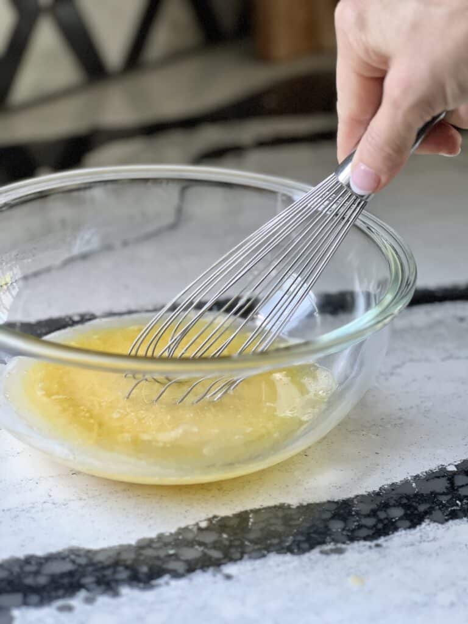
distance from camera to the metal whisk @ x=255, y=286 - 25 in
